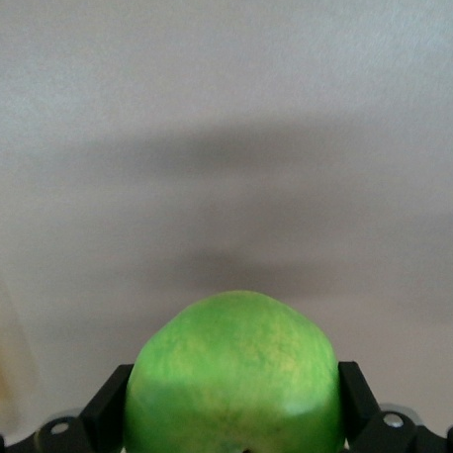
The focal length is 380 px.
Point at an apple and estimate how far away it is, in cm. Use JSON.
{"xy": [233, 388], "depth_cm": 11.3}
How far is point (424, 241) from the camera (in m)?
0.258
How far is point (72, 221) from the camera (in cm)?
29.7
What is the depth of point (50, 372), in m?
0.358
